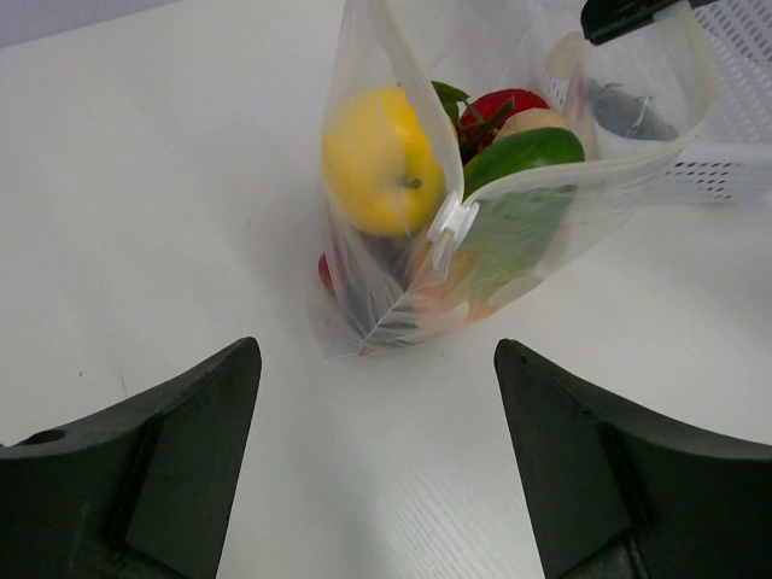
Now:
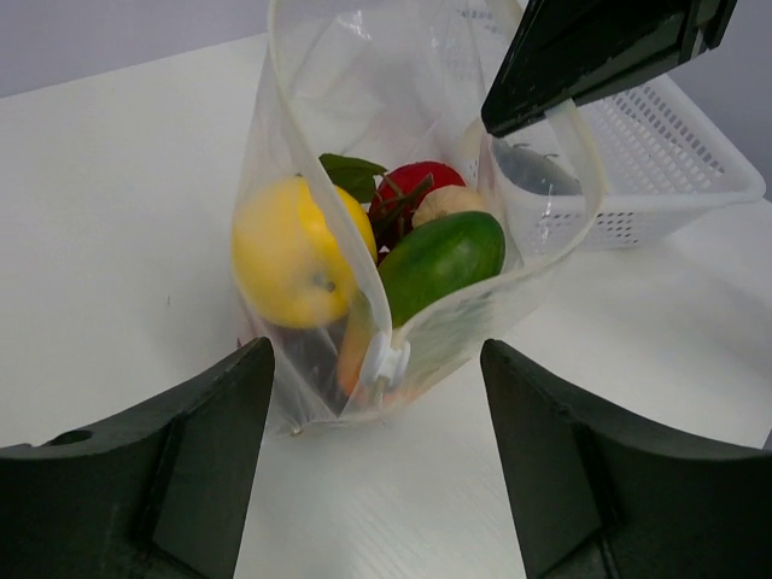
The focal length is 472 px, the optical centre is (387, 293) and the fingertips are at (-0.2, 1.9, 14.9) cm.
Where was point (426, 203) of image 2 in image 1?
[506, 127]
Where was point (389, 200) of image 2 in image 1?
[468, 126]
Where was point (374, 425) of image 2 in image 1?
[434, 353]
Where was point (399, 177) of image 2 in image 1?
[482, 105]
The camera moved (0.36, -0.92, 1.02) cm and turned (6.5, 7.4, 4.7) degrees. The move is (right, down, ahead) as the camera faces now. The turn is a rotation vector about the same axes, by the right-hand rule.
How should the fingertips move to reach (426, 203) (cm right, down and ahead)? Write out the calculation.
Same point in image 1: (506, 127)
Lens distortion: too large to triangulate
Estimated depth ~ 27.3 cm
Right of the camera = (x - centre x) * depth / focal length = (426 - 387) * 27.3 / 472 = 2.3 cm
Down from the camera = (y - centre y) * depth / focal length = (203 - 293) * 27.3 / 472 = -5.2 cm
From the fingertips = (right, down, depth) - fingertips = (2.3, -5.2, 27.3) - (-0.2, 1.9, 14.9) = (2.5, -7.1, 12.4) cm
If I closed now, would that point be between the fingertips? no
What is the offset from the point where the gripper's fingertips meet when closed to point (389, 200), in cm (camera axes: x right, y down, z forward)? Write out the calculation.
Same point in image 1: (468, 126)
Lens distortion: small, but the point shifts too little to triangulate reliably
Estimated depth ~ 28.4 cm
Right of the camera = (x - centre x) * depth / focal length = (389 - 387) * 28.4 / 472 = 0.1 cm
Down from the camera = (y - centre y) * depth / focal length = (200 - 293) * 28.4 / 472 = -5.6 cm
From the fingertips = (right, down, depth) - fingertips = (0.1, -5.6, 28.4) - (-0.2, 1.9, 14.9) = (0.3, -7.5, 13.5) cm
If I closed now, would that point be between the fingertips? no
